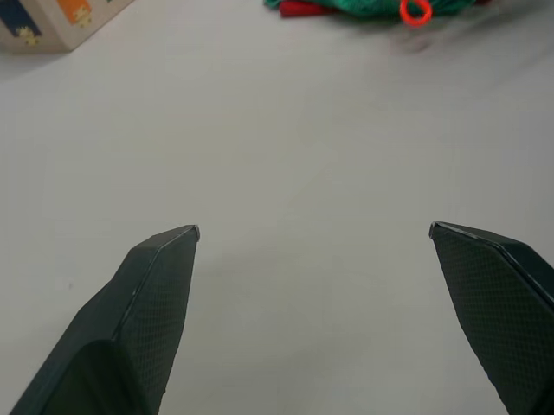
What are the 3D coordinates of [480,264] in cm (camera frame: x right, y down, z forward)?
(4.7, 1.3, 7.7)

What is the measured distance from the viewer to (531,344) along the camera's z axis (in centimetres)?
6.3

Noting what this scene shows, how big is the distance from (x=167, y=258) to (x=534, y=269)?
0.247ft

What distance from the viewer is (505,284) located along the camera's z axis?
6.9 centimetres

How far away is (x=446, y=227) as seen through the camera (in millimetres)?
90

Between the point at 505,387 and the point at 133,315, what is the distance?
0.246 feet

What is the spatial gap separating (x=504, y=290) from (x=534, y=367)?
0.014 metres

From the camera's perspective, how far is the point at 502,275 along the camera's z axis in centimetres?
6.9

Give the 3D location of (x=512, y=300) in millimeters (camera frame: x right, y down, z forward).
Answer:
(47, 19, 67)

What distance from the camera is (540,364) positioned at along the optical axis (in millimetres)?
62

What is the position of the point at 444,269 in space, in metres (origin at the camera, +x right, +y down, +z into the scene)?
(0.046, 0.017, 0.094)

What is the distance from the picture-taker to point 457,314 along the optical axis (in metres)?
0.088

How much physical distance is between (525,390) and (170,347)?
0.234 feet

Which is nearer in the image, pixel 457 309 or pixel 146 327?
pixel 146 327

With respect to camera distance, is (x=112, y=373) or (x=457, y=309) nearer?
(x=112, y=373)

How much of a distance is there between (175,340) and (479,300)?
2.77 inches

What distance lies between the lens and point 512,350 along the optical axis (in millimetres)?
67

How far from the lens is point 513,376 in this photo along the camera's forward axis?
67mm

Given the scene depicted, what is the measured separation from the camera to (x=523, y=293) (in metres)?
0.064
